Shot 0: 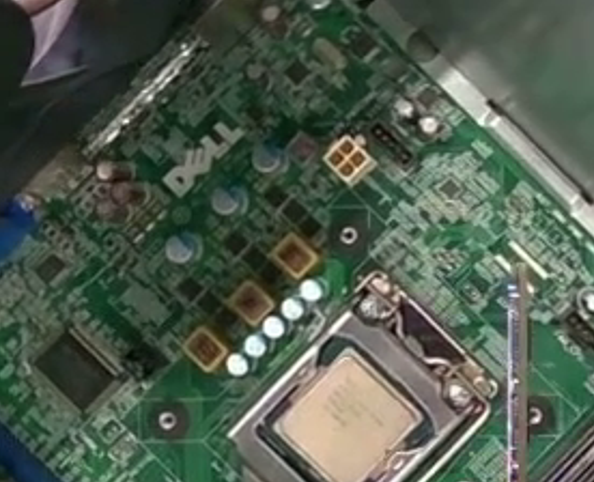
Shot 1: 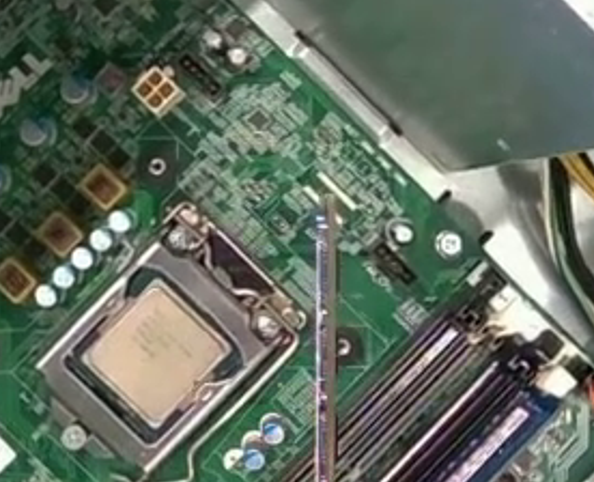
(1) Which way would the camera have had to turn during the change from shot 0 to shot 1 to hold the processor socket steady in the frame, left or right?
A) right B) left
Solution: B
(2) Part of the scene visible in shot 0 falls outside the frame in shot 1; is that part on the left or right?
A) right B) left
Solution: B
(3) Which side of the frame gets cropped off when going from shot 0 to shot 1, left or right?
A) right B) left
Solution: B
